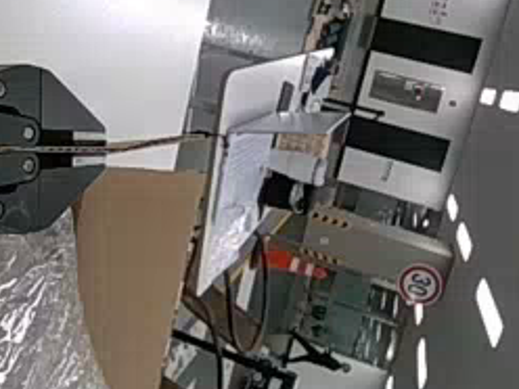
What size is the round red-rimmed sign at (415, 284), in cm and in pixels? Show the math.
True span ≈ 45.4 cm
Edge pixels: (398, 284), (442, 284)
Span in pixels = 442 − 398 = 44 px
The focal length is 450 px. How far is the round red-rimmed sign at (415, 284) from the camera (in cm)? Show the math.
Distance from the camera = focal length × true span / span in pixels = 450 × 45.4 / 44 = 464.3 cm
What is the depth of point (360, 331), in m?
11.84
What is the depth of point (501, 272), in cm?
522.7
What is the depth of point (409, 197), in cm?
1079.7
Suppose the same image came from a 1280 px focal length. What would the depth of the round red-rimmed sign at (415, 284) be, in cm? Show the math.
Distance from the camera = focal length × true span / span in pixels = 1280 × 45.4 / 44 = 1320.7 cm
